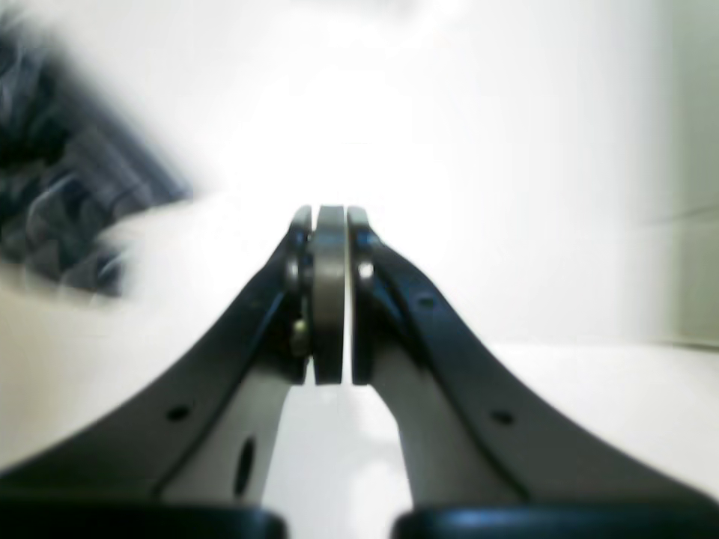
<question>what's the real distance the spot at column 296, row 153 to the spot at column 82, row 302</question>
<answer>23 cm or so.</answer>
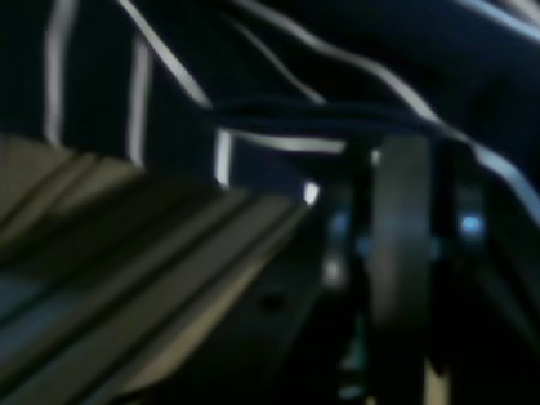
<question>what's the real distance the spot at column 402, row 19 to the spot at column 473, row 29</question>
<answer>2 cm or so.</answer>
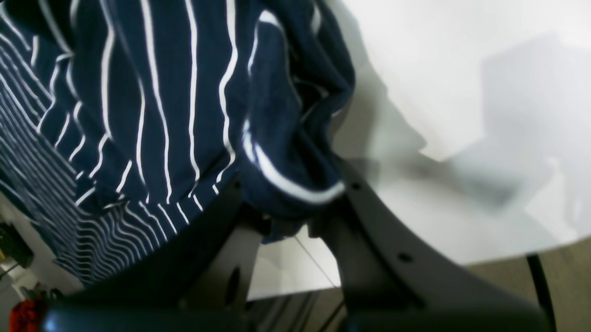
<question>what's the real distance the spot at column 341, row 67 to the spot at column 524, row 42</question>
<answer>6 cm or so.</answer>
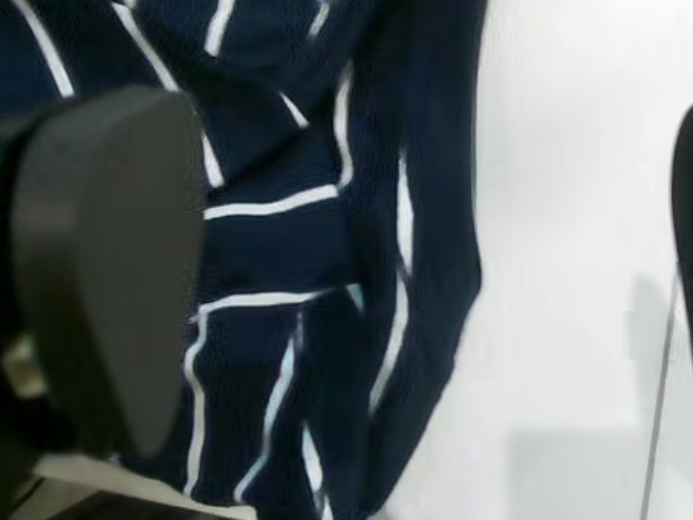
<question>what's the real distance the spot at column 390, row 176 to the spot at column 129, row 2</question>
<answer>10 cm or so.</answer>
